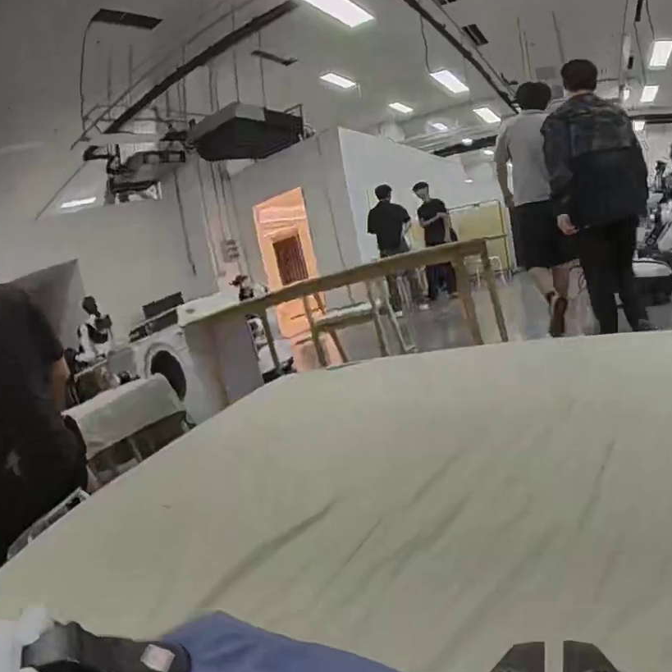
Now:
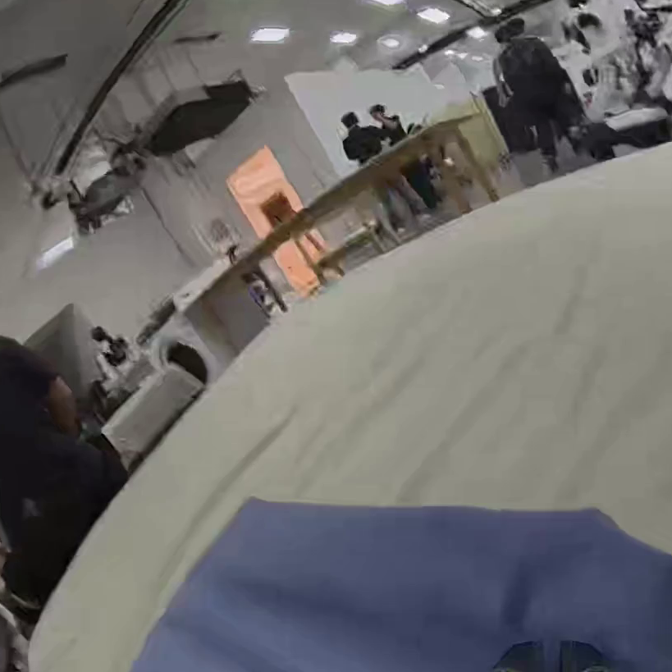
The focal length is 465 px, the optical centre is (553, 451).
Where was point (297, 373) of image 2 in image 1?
[322, 458]
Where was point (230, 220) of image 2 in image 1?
[244, 245]
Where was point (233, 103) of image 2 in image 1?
[284, 134]
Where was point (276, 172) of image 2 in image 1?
[300, 215]
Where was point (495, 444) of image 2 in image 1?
[535, 593]
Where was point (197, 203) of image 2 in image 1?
[219, 217]
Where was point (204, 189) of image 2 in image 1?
[230, 206]
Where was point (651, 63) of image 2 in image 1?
[668, 218]
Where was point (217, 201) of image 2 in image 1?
[238, 222]
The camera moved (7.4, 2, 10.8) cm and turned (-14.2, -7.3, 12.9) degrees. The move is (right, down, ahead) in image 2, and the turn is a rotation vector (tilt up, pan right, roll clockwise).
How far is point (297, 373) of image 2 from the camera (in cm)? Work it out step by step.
In image 1: (322, 458)
Lens distortion: too large to triangulate
Estimated depth ≈ 55.3 cm
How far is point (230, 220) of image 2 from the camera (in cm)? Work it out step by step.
In image 1: (244, 245)
Lens distortion: too large to triangulate
Estimated depth ≈ 582.5 cm
